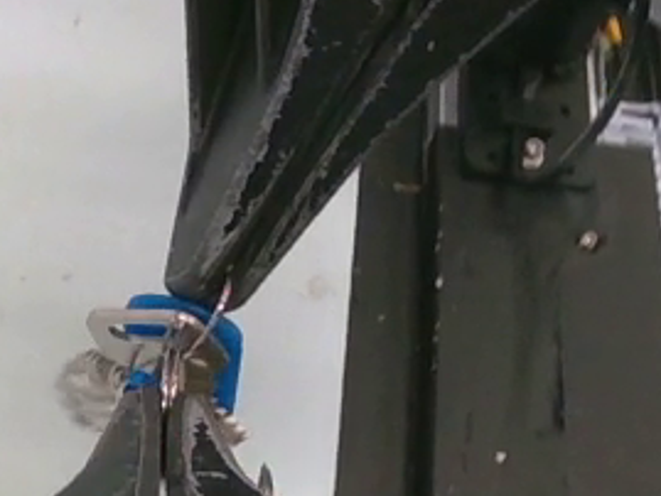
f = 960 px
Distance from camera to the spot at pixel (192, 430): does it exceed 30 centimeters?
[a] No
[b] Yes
a
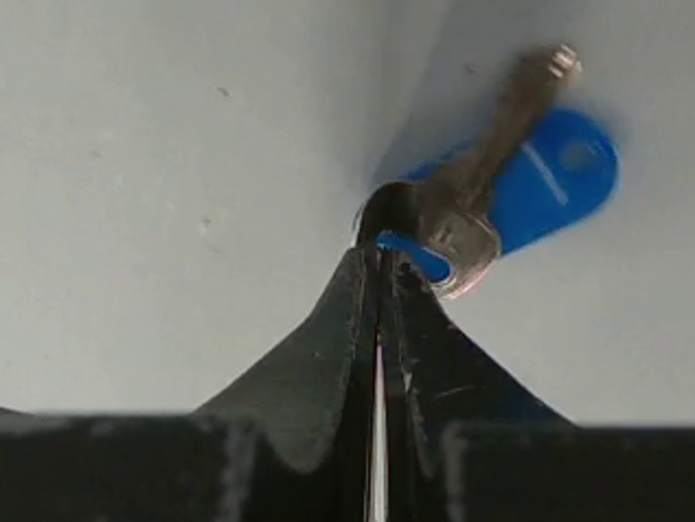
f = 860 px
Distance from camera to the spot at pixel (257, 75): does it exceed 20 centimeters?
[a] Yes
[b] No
b
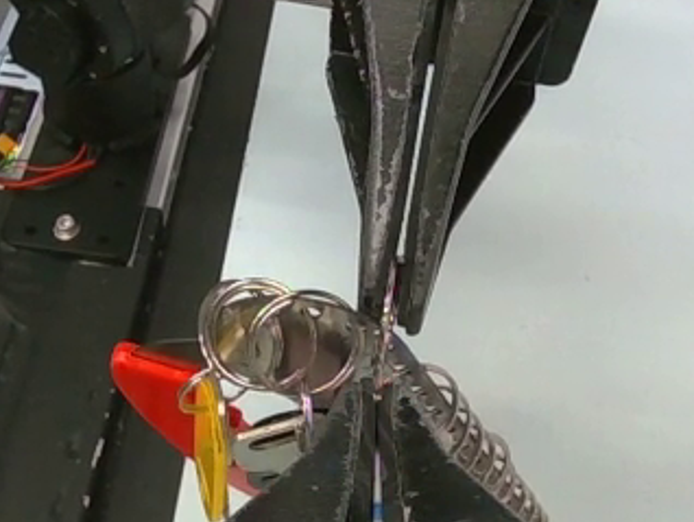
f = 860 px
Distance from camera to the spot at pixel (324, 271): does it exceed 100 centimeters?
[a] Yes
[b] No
b
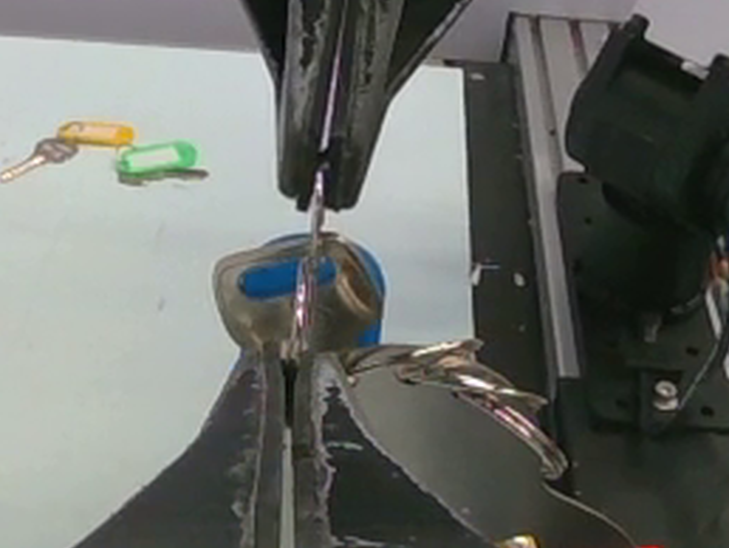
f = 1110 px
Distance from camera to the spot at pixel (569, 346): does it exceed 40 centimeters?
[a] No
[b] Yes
b
